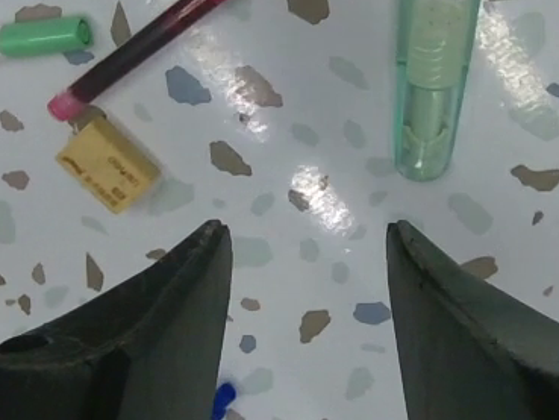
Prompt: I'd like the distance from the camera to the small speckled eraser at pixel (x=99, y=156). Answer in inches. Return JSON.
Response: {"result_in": 8.7}

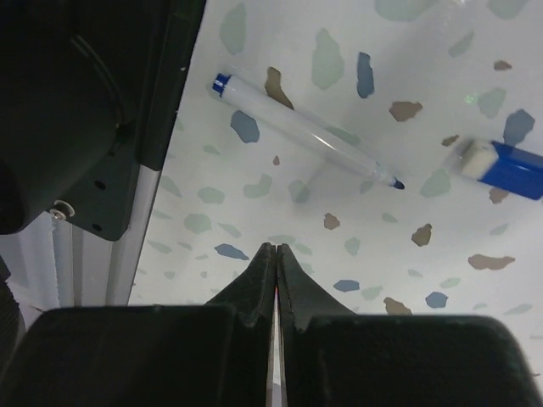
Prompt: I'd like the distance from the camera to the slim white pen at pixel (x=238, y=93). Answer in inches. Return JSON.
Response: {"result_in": 5.2}

